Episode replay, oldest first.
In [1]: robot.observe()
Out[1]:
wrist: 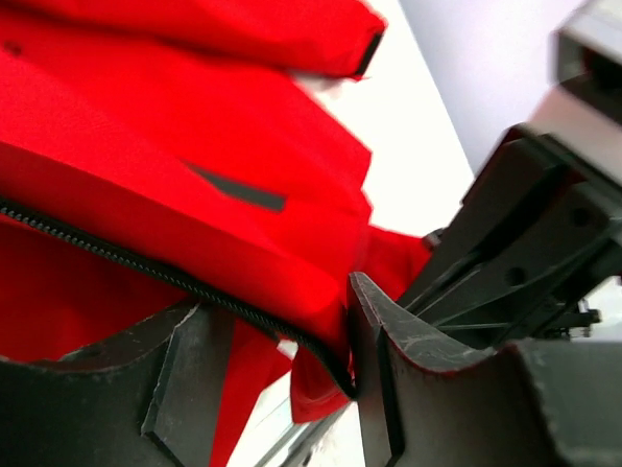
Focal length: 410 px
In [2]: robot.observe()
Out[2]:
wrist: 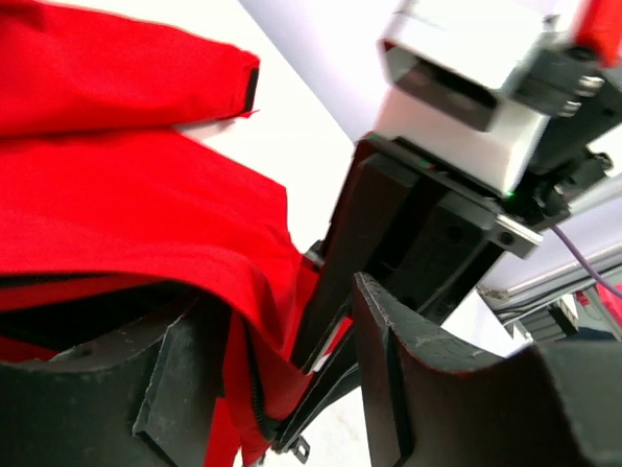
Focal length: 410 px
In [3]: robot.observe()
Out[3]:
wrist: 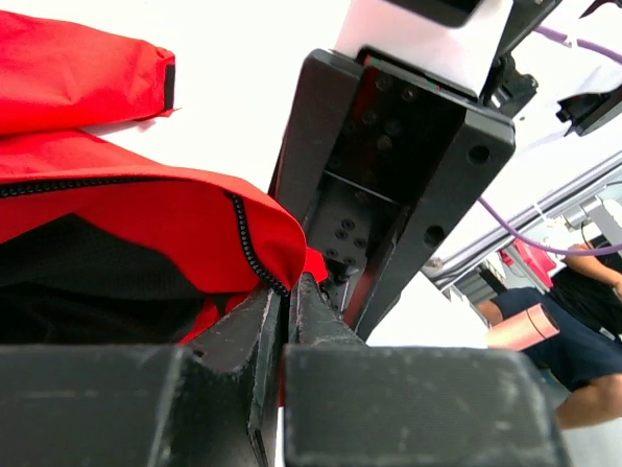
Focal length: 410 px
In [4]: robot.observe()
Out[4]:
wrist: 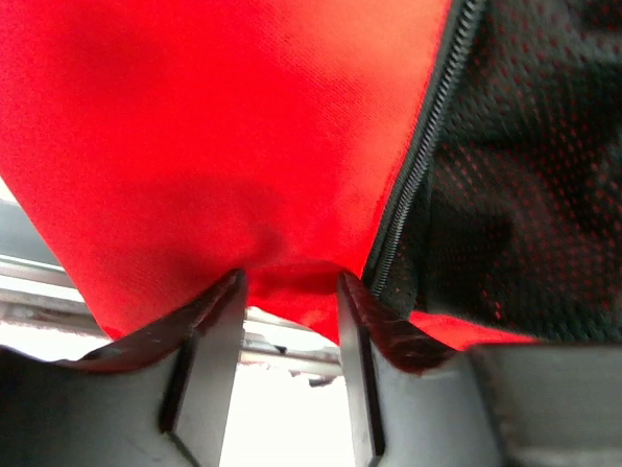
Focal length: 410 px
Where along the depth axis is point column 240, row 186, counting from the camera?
4.9 inches
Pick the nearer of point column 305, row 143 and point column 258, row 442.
Point column 305, row 143
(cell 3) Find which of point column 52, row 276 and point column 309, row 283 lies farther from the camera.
Point column 52, row 276
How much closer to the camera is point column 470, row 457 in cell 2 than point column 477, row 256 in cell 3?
28.5 inches
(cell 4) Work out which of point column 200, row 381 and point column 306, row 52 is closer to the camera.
Point column 200, row 381
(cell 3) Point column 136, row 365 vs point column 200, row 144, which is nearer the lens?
Point column 136, row 365
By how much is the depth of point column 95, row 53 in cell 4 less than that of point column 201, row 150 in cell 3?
17.0 inches
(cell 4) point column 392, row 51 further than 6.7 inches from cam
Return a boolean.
False
